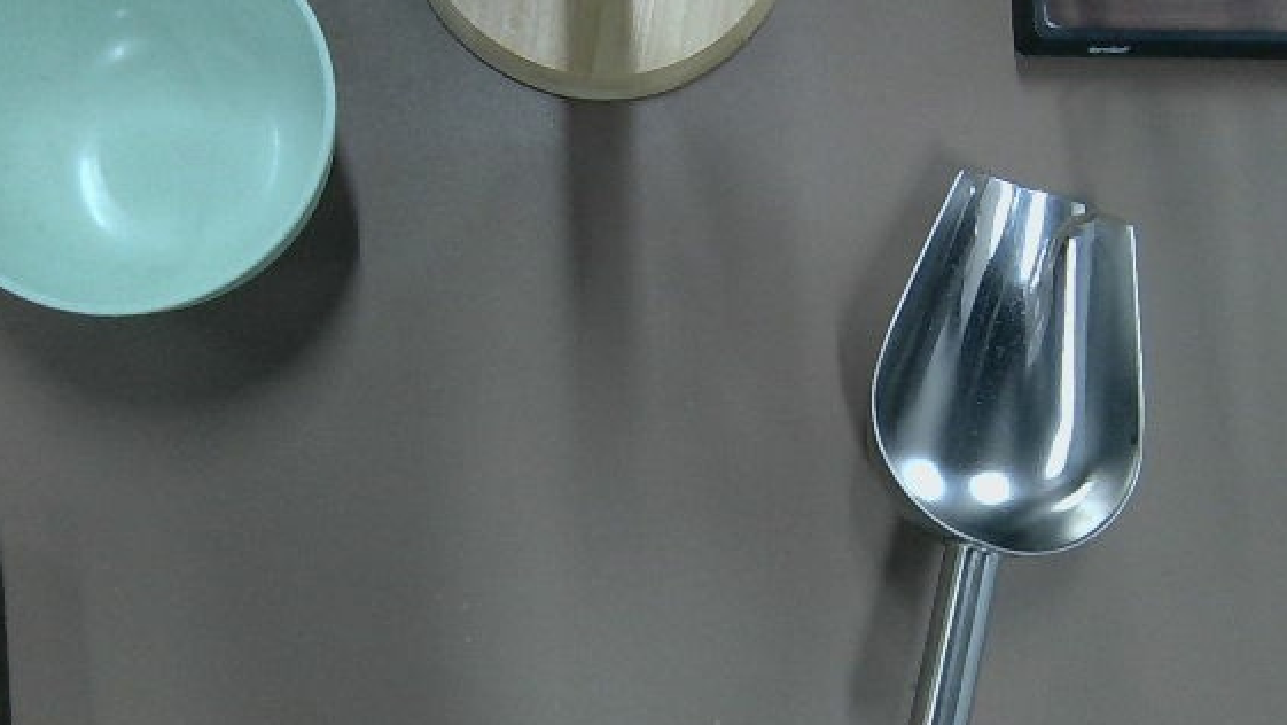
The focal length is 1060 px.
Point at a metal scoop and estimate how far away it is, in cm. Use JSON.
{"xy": [1010, 425], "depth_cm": 37.8}
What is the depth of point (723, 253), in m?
0.399
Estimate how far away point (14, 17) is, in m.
0.349
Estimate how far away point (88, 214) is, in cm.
37.1
